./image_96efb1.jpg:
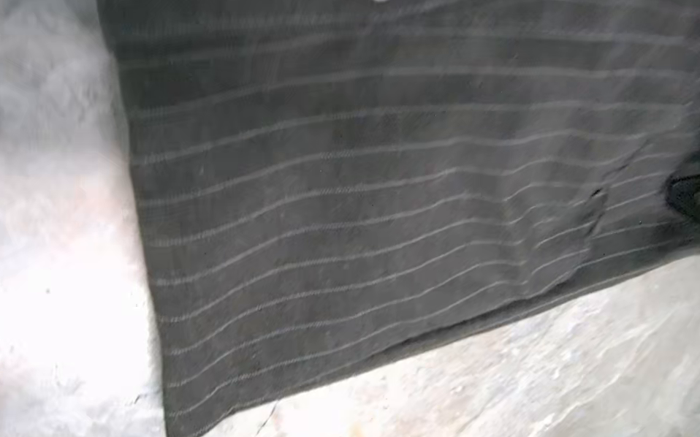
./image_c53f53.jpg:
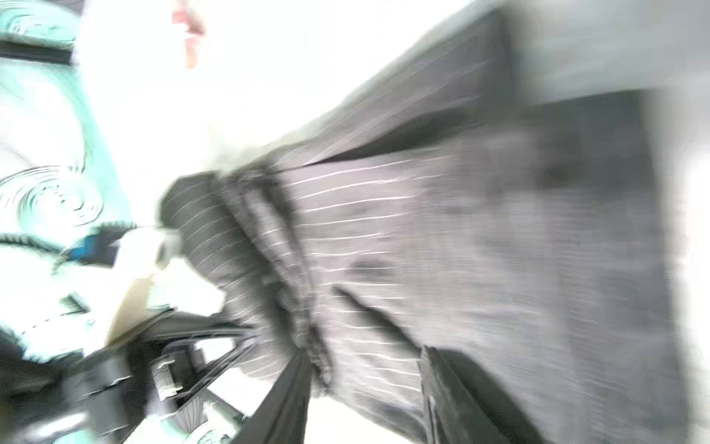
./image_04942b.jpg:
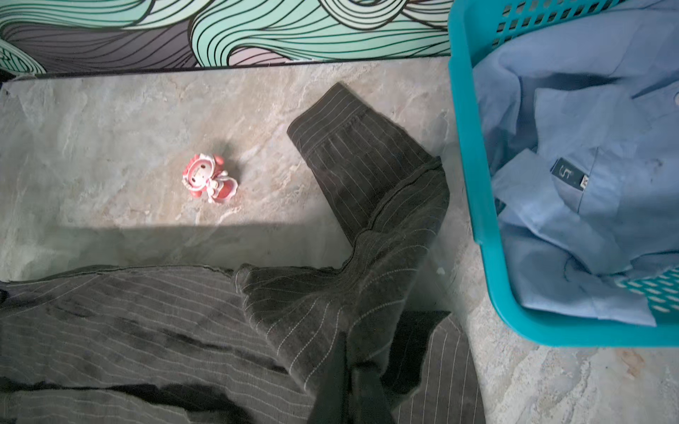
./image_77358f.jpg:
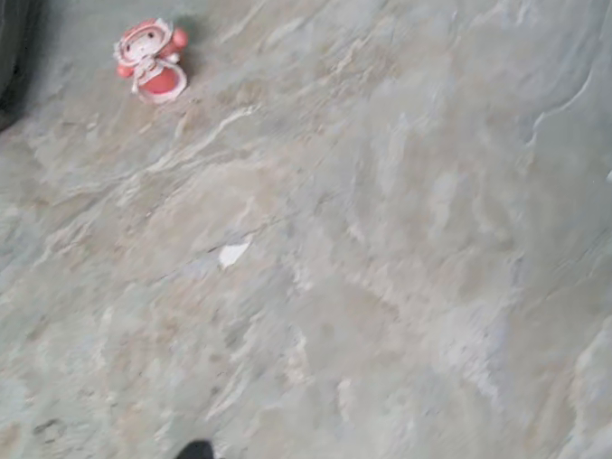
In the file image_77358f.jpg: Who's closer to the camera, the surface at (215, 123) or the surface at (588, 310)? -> The surface at (588, 310).
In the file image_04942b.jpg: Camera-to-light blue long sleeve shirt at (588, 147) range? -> 20.7 cm.
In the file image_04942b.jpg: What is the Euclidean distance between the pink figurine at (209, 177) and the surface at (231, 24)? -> 19.8 cm.
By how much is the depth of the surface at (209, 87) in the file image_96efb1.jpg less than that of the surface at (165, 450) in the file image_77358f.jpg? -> 23.5 cm.
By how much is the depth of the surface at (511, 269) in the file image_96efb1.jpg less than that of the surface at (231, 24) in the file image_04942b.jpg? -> 9.2 cm.
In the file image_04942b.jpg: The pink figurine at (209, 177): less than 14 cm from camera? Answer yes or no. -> No.
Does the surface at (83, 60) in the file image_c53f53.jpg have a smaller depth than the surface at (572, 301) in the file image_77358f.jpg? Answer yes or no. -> No.
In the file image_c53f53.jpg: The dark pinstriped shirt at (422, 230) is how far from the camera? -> 16.0 cm.
